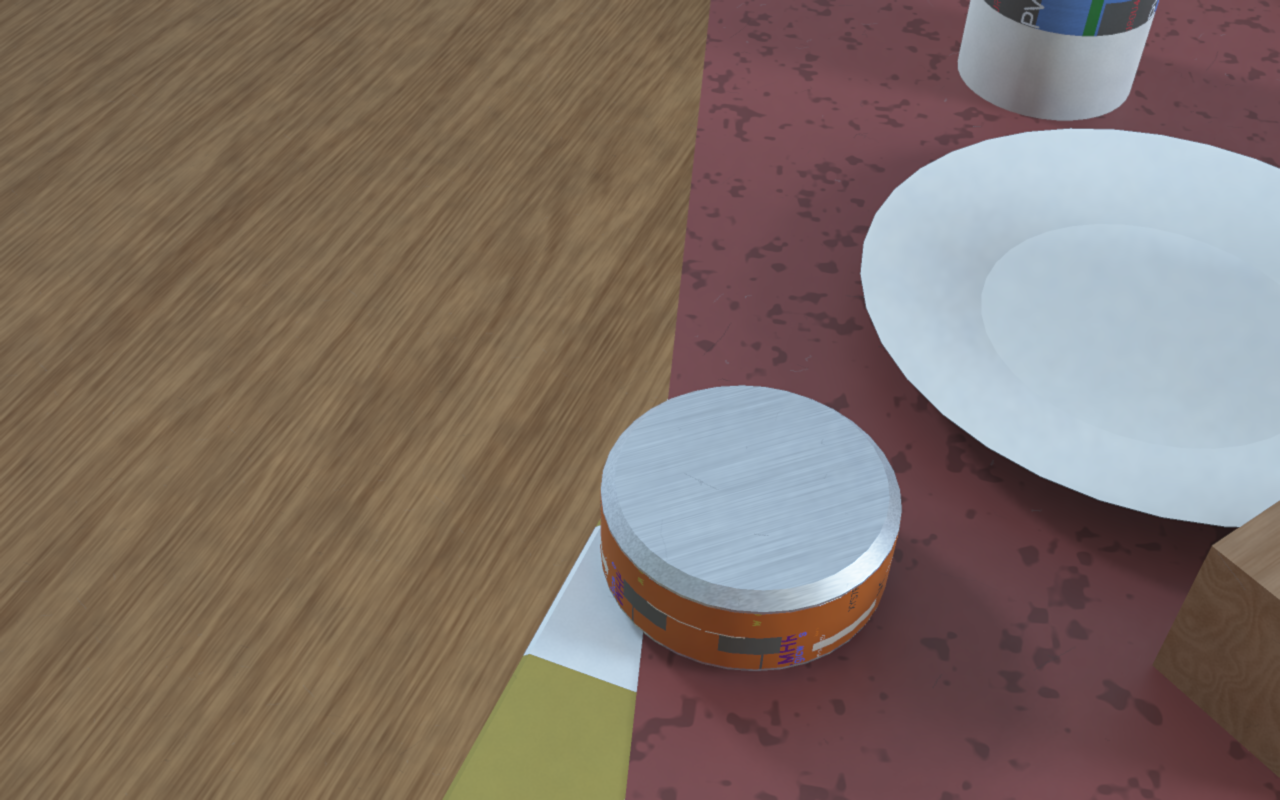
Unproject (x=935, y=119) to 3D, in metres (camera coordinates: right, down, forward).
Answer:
(0.126, -0.120, 0.580)

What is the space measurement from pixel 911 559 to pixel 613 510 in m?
0.096

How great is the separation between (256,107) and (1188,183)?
5.928ft

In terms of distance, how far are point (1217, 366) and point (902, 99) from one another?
0.191 metres

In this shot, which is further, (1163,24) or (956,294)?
(1163,24)

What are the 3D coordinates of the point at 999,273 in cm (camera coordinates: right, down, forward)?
(13.2, -4.7, 50.0)

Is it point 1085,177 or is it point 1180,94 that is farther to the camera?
point 1180,94

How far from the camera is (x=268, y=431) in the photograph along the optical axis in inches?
63.50

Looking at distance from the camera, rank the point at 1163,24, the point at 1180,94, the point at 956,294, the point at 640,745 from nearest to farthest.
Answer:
the point at 640,745 < the point at 956,294 < the point at 1180,94 < the point at 1163,24

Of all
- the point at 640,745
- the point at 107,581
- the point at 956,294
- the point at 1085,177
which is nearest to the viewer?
the point at 640,745

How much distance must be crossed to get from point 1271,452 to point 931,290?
122 millimetres

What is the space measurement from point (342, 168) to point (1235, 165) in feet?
5.341

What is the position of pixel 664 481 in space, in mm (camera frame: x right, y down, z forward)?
(7, 23, 382)

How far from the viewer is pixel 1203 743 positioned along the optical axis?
0.366 m

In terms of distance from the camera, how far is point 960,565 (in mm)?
407

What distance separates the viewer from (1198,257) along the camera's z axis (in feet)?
1.673

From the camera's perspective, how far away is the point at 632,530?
1.210 ft

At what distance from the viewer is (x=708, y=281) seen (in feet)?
1.638

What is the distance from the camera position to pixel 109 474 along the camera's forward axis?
5.114 feet

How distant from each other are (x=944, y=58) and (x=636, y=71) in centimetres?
164.0

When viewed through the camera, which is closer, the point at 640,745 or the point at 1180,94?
the point at 640,745

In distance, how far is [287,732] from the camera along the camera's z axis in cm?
132.6

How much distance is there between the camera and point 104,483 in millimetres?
1549
